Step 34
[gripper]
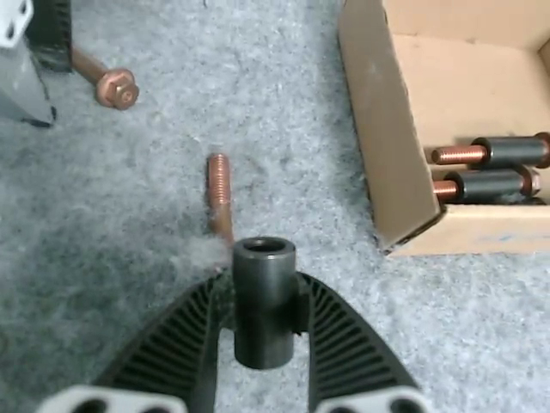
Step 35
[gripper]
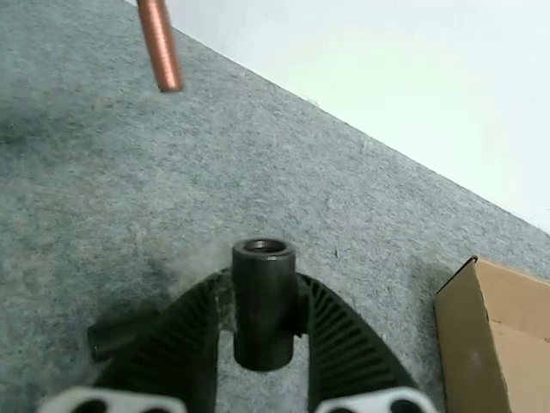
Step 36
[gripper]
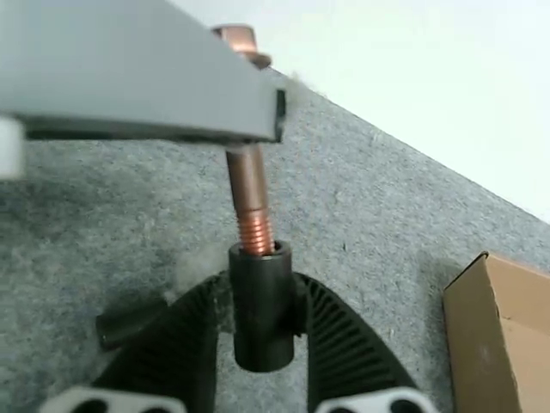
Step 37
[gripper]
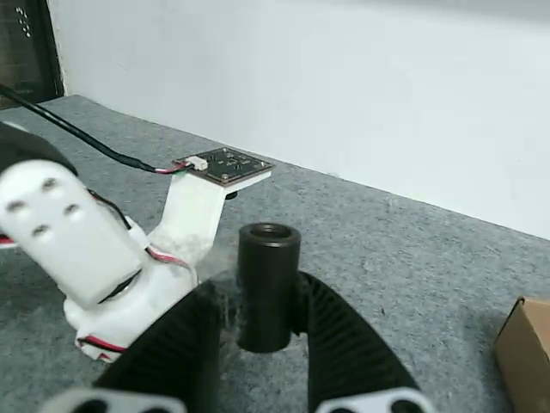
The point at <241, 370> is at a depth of 0.241m.
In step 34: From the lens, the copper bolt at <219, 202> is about 0.169m away.
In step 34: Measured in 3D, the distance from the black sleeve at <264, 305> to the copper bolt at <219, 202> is 0.067m.
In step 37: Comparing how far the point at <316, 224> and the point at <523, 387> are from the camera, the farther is the point at <316, 224>.
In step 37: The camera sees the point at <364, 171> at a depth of 0.483m.
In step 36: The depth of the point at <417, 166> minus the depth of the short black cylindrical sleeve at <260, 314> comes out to 0.310m.
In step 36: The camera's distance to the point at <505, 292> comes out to 0.265m.
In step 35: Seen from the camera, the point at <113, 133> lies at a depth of 0.315m.
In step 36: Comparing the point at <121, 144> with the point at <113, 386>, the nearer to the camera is the point at <113, 386>.
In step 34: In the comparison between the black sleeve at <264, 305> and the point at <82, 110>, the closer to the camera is the black sleeve at <264, 305>.
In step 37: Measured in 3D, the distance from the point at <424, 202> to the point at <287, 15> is 0.271m.
